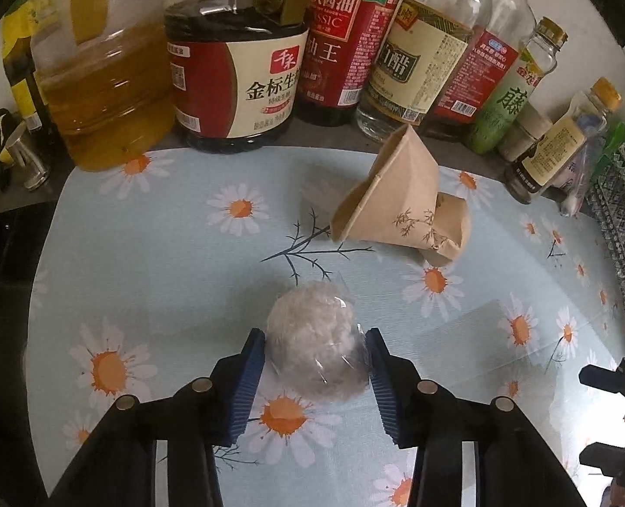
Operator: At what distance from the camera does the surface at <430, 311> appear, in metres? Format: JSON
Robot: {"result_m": 0.165}
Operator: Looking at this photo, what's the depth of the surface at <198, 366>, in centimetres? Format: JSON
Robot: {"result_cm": 12.5}
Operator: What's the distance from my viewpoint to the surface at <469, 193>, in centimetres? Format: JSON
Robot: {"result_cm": 22.7}
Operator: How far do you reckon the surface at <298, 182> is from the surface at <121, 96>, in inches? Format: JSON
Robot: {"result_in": 6.0}
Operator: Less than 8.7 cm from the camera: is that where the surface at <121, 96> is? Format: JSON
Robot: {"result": false}
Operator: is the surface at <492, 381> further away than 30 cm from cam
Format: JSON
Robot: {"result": false}
